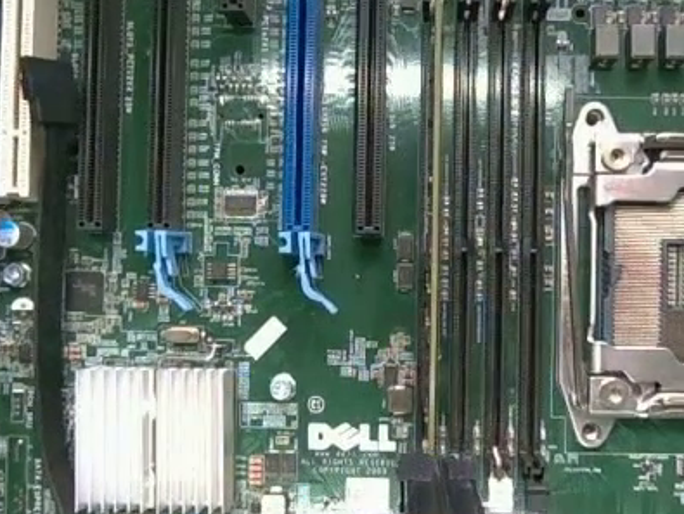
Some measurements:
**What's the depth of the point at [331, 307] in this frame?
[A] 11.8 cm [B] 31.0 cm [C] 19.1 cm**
[C] 19.1 cm

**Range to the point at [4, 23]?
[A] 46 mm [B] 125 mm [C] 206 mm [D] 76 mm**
[C] 206 mm

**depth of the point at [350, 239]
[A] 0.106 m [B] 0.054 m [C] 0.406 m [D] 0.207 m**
[D] 0.207 m

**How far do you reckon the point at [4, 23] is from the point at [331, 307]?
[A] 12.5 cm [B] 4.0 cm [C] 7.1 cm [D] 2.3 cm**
[A] 12.5 cm

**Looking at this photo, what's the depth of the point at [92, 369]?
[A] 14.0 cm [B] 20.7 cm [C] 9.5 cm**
[B] 20.7 cm

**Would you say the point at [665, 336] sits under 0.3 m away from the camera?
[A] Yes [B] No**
[A] Yes

